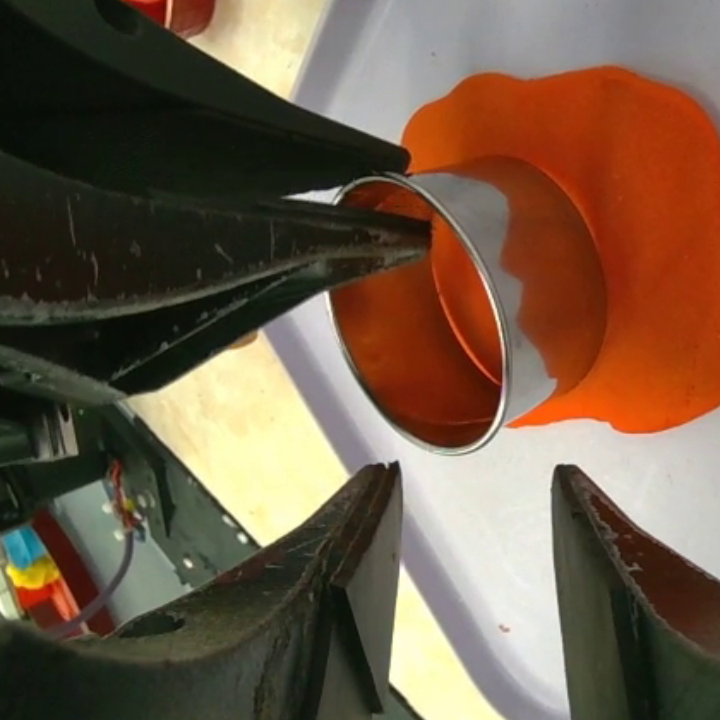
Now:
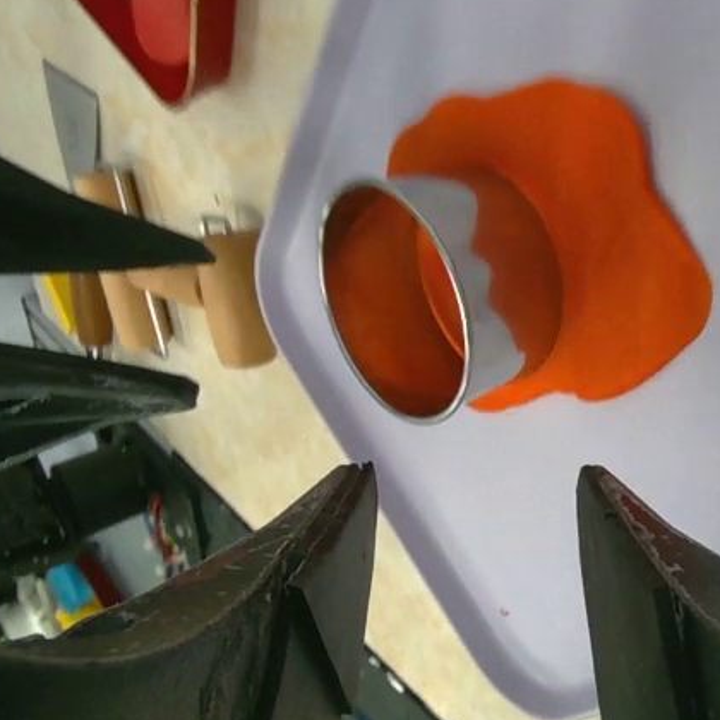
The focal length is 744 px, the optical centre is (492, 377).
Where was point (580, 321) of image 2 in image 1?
[622, 344]
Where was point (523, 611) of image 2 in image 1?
[526, 630]
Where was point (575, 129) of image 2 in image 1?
[635, 129]
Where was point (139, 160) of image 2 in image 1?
hidden
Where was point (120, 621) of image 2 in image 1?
on the gripper
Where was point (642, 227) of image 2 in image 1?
[709, 249]
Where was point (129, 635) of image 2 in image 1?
on the gripper
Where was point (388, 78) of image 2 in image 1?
[405, 44]
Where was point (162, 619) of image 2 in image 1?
on the gripper
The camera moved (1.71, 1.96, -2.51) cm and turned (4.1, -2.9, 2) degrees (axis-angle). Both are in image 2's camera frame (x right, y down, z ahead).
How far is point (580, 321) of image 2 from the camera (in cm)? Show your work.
Same point in image 1: (622, 344)
Lens distortion: small
Corrected for the turn = (622, 344) rotated by (-4.1, 2.9, -2) degrees = (661, 392)
Disparity in x = 661 - 580 = 81 px
Pixels from centre = 661 - 492 = 169 px
Depth = (focal length × move right - pixels from centre × move ahead) / disparity = (744 × 1.71 - 169 × (-2.51)) / 81 = (1272.24 - (-424.19)) / 81 = 1696.43 / 81 = 20.9 cm
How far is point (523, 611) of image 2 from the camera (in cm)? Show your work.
Same point in image 1: (526, 630)
Lens distortion: small
Corrected for the turn = (526, 630) rotated by (-4.1, 2.9, -2) degrees = (575, 690)
Disparity in y = 690 - 611 = 79 px
Pixels from centre = 690 - 377 = 313 px
Depth = (focal length × move down - pixels from centre × move ahead) / disparity = (744 × 1.96 - 313 × (-2.51)) / 79 = (1458.24 - (-785.63)) / 79 = 2243.87 / 79 = 28.4 cm
